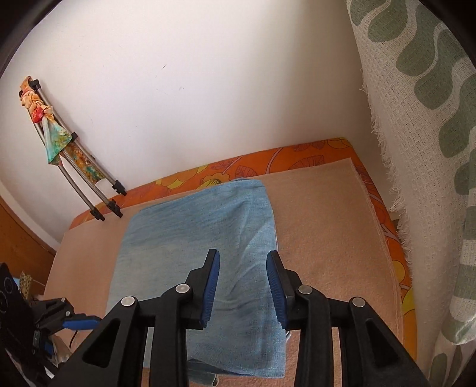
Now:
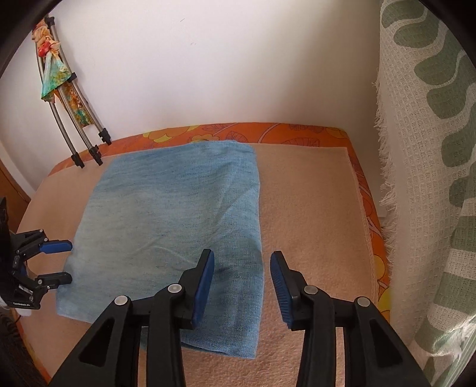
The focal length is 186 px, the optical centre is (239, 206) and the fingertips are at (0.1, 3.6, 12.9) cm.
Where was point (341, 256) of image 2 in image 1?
[361, 270]
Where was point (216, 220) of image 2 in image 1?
[237, 261]
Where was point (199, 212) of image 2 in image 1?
[224, 256]
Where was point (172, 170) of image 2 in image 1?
[191, 219]
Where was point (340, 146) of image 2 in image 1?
[344, 158]
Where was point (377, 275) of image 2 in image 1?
[398, 279]
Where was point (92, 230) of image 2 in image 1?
[127, 283]
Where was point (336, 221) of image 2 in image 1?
[352, 237]
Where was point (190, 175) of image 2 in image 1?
[209, 221]
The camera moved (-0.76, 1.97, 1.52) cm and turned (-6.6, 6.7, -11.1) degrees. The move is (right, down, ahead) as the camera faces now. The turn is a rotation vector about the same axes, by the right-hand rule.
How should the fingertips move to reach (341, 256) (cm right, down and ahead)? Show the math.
In image 1: (361, 270)
Lens distortion: too large to triangulate
Depth by eye ~ 16.6 cm
Right of the camera ~ 10.6 cm
Down from the camera ~ 5.2 cm
Offset = (right, down, depth) - fingertips = (10.6, 5.2, 16.6) - (0.1, 3.6, 12.9) = (10.5, 1.6, 3.7) cm
Between the fingers? no
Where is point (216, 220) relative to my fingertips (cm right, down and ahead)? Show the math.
In image 1: (237, 261)
Lens distortion: too large to triangulate
Depth by eye ~ 18.0 cm
Right of the camera = (x - centre x) * depth / focal length = (216 - 239) * 18.0 / 186 = -2.2 cm
Down from the camera = (y - centre y) * depth / focal length = (220 - 206) * 18.0 / 186 = 1.4 cm
Offset = (right, down, depth) - fingertips = (-2.2, 1.4, 18.0) - (0.1, 3.6, 12.9) = (-2.3, -2.2, 5.1) cm
Between the fingers? no
